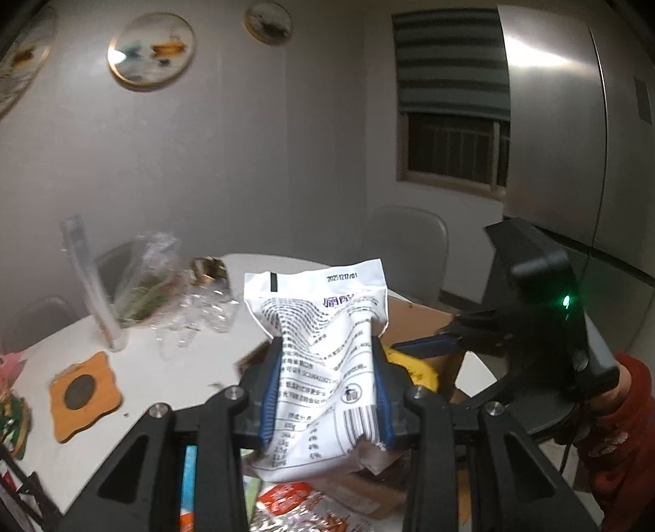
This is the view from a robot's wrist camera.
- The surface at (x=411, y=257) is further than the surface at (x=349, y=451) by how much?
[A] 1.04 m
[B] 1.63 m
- A
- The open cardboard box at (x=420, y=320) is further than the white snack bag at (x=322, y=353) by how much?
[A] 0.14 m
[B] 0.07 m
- A
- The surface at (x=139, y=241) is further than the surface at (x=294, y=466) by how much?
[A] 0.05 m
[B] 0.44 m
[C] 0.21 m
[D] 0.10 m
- B
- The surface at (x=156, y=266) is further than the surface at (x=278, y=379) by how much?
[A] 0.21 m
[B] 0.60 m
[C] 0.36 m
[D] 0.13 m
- C
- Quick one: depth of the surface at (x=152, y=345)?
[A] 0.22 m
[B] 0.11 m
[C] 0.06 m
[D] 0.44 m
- D
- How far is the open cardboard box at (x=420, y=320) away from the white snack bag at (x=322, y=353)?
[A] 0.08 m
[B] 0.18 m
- B
